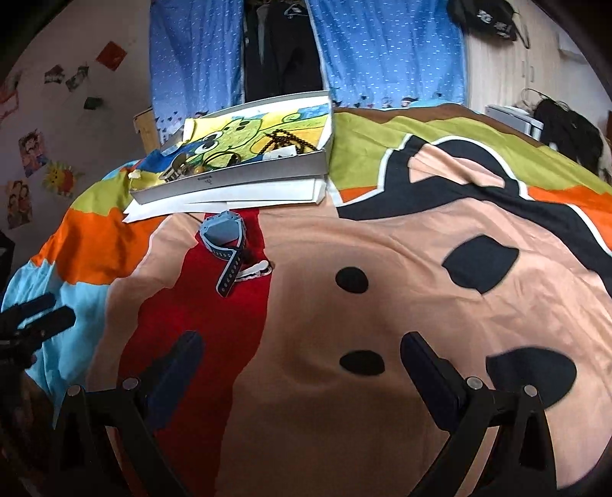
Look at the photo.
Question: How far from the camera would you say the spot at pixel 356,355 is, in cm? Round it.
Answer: 14 cm, roughly.

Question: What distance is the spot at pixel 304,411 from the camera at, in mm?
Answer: The spot at pixel 304,411 sits about 118 mm away.

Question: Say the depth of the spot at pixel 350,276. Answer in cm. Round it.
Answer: Roughly 20 cm.

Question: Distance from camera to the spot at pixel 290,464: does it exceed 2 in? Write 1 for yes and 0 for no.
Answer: 1

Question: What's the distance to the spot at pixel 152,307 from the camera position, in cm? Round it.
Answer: I'd estimate 19 cm.

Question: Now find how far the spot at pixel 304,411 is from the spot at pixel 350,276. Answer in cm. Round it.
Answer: My estimate is 12 cm.

